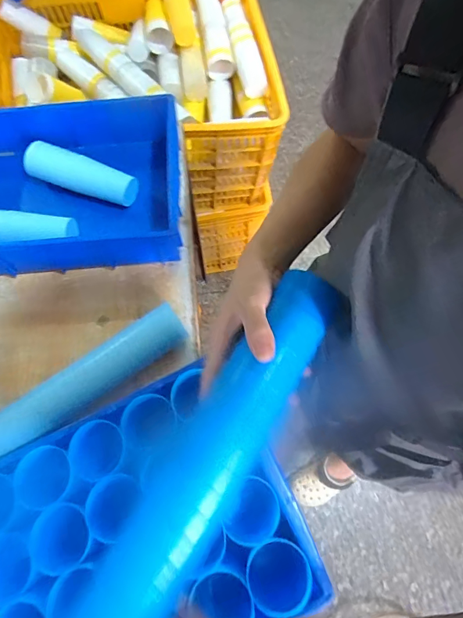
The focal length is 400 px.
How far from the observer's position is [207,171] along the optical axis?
95.9 centimetres

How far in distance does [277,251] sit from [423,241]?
0.183 metres

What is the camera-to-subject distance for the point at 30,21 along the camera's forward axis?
0.862m

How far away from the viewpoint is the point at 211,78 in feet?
2.915

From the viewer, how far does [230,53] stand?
86.3cm

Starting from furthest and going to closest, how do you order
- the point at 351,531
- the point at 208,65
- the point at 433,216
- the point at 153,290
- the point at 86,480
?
the point at 351,531 > the point at 208,65 > the point at 153,290 > the point at 86,480 > the point at 433,216

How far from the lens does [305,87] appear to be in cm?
168.7

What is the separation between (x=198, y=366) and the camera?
48.3 cm

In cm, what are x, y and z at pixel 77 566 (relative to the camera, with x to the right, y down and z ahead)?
(-15.8, 26.0, 42.7)

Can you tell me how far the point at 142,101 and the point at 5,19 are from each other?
1.740 ft

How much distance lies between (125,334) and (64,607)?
0.296 metres

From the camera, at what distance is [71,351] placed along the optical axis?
607 millimetres

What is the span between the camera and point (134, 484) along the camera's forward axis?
44.9 centimetres

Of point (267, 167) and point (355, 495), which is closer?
point (267, 167)

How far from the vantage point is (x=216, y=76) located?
2.911ft

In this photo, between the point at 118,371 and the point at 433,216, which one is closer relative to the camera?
the point at 433,216

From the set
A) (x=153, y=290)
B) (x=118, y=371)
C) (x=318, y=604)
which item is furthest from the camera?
(x=153, y=290)

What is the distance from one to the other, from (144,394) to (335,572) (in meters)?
0.998

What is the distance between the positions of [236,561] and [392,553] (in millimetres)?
970

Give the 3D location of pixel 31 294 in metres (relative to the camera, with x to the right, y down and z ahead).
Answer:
(-0.324, -0.025, 0.630)

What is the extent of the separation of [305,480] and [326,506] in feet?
0.348

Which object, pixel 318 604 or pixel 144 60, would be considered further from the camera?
pixel 144 60

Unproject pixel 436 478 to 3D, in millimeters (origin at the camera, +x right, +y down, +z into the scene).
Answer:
(226, 184, 465)
